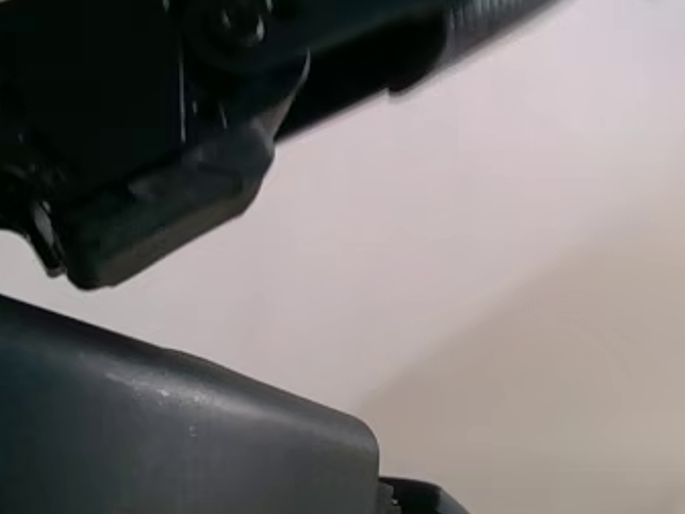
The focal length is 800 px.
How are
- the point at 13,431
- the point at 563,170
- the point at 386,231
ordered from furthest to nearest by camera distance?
1. the point at 563,170
2. the point at 386,231
3. the point at 13,431

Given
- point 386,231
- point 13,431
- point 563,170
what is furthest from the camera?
point 563,170

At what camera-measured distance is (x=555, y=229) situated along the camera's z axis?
2.584 feet

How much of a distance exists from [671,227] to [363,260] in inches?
21.05

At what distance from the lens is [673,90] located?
2.486 feet

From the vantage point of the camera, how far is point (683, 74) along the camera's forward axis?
29.38 inches

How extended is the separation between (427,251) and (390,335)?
9.6 cm

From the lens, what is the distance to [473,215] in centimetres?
64.8

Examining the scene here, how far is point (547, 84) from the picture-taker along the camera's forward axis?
59.1 centimetres

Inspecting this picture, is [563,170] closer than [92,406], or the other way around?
[92,406]

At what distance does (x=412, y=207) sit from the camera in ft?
1.89

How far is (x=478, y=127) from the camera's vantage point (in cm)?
56.6

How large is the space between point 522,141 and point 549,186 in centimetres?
10.1

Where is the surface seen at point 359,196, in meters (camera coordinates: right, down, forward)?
(0.011, -0.039, 0.521)

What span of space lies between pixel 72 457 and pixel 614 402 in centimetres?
88.1

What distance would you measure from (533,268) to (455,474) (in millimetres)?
220

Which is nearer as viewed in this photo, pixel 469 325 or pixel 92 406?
pixel 92 406

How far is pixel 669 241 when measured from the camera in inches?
37.52

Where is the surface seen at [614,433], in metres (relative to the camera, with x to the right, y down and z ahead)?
(0.286, 0.185, 0.860)

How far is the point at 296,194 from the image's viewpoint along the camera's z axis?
1.560 feet

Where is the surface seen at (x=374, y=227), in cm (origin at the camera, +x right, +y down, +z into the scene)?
(2.2, -2.1, 55.8)

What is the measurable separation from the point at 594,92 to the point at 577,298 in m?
0.32

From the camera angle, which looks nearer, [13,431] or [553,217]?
[13,431]
